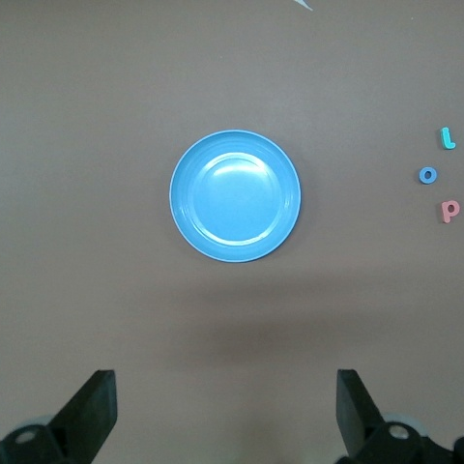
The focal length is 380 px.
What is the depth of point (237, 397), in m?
0.620
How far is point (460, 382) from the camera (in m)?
0.593
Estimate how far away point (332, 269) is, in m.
0.586
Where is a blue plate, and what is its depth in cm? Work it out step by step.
Position in the image: (234, 192)
Endpoints: (235, 130), (235, 261)
Size in pixels = 261 - 130 = 131 px
Physical size ≈ 19.7 cm
Distance from the camera = focal length × physical size / size in pixels = 380 × 19.7 / 131 = 57.1 cm
